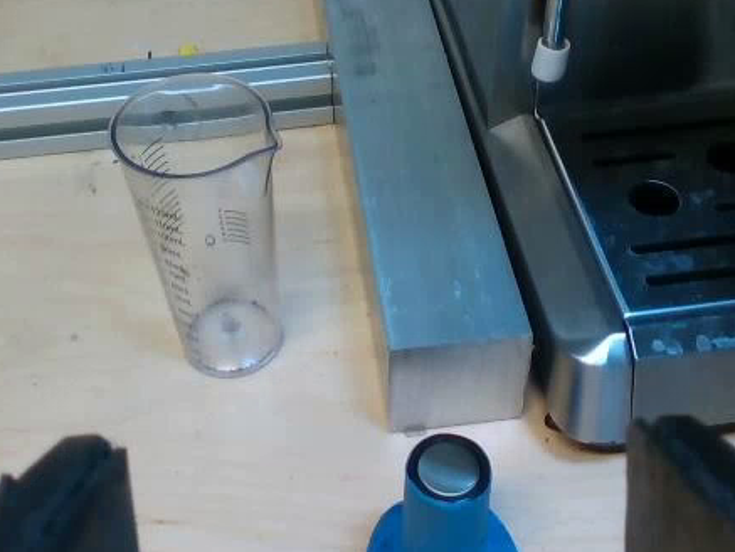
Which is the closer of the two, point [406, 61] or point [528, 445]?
point [528, 445]
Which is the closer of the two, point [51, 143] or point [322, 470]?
point [322, 470]
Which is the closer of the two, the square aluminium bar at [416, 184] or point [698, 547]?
point [698, 547]
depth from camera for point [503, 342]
approx. 351 mm
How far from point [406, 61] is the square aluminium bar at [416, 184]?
approx. 80 mm
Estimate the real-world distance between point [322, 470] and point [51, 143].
approx. 222 mm
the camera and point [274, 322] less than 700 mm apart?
yes
